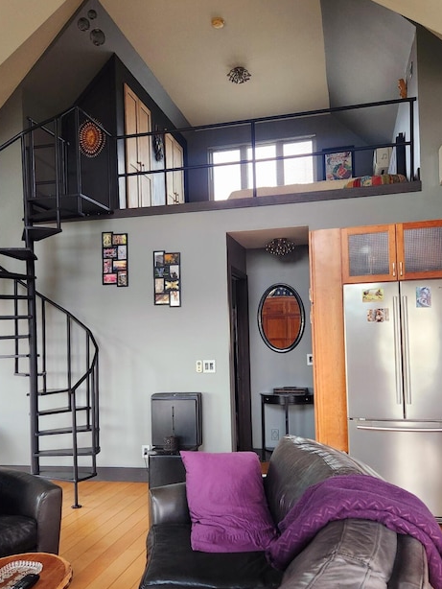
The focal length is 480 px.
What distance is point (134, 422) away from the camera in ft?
16.1

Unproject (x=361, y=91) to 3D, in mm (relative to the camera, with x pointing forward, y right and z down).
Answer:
(6343, 1788, -2557)

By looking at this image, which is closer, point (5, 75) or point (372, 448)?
point (372, 448)

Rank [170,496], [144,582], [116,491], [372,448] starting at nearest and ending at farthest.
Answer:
[144,582]
[170,496]
[372,448]
[116,491]

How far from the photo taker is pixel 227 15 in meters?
5.55

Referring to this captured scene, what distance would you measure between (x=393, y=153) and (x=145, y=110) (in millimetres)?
3367

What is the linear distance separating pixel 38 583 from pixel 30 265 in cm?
357

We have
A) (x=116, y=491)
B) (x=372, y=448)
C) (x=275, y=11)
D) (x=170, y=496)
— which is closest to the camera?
(x=170, y=496)

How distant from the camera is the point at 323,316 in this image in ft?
13.3

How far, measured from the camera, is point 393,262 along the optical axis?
3.88 meters

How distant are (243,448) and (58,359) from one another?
8.01ft

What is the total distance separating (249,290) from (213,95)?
316cm

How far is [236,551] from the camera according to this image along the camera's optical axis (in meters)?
2.07

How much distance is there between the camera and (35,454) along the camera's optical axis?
4436 millimetres

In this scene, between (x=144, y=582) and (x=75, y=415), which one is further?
(x=75, y=415)

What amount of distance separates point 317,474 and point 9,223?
4.64m

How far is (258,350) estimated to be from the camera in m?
6.04

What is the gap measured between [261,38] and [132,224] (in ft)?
9.14

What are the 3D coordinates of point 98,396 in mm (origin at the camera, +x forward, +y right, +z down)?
(4985, -1293, 1079)

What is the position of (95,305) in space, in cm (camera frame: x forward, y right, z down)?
(514, -134, 12)

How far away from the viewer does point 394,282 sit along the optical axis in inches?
151

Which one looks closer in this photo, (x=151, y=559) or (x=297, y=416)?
(x=151, y=559)

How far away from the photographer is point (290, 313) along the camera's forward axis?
5.95 metres
